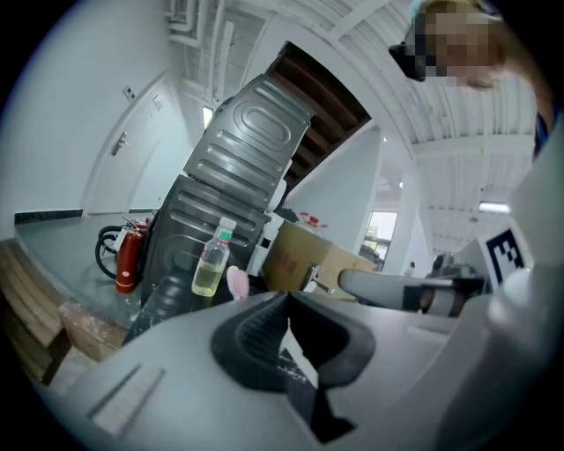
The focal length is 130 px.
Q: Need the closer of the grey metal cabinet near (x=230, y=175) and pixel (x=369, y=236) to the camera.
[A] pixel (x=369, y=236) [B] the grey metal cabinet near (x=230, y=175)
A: [B] the grey metal cabinet near (x=230, y=175)
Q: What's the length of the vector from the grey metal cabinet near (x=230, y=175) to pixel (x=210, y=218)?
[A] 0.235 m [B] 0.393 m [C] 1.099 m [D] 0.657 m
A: [A] 0.235 m
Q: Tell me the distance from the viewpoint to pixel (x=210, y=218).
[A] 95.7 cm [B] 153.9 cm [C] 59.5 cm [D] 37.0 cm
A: [C] 59.5 cm
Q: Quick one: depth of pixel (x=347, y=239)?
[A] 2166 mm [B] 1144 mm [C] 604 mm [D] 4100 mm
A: [B] 1144 mm
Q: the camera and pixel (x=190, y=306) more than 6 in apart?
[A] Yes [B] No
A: [A] Yes
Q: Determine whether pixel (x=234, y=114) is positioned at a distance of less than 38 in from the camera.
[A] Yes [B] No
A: [A] Yes
